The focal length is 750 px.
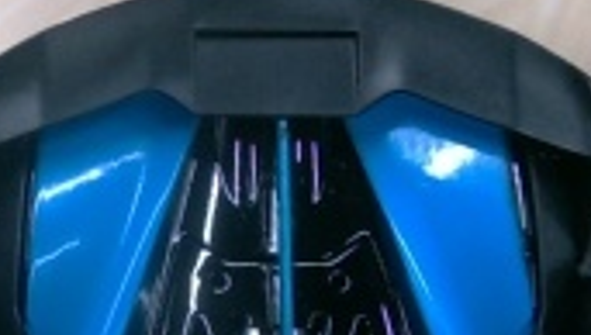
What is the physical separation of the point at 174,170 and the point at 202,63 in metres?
0.01

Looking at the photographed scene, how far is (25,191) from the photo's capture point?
0.235 ft

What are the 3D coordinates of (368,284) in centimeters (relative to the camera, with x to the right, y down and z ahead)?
(0.7, 1.2, 7.6)

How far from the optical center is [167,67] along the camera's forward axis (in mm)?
73

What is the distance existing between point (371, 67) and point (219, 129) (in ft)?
0.05

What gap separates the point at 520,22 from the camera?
323 millimetres

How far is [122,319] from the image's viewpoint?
73mm

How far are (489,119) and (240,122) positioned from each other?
25 mm

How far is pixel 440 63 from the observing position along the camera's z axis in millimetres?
78

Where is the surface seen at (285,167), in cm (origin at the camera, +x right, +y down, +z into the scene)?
(-0.1, 0.0, 7.5)

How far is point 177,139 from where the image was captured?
7.4cm

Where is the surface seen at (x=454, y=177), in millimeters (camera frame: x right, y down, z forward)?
(15, 1, 77)

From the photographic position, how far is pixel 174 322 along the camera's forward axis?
73 mm

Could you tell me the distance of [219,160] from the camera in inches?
2.94

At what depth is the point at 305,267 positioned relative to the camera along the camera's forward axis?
0.07m

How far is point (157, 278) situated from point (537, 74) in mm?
44
